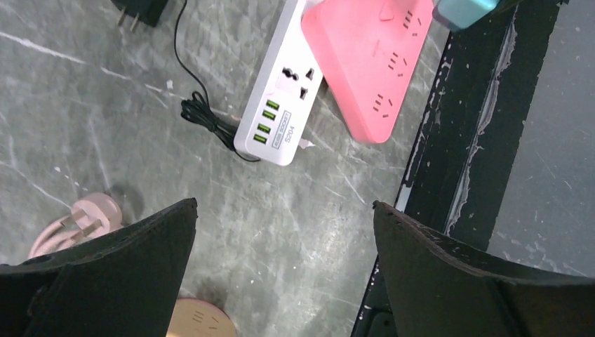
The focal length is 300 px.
**In which lateral direction, left or right, does the pink triangular power strip at (364,34) sit relative to the gripper?**
Right

**Does the white power strip at (273,121) lie left or right of the jaws?**
Left

**How far does the hand have to reach forward to get level with the white power strip at (273,121)?**
Approx. 11.9 centimeters

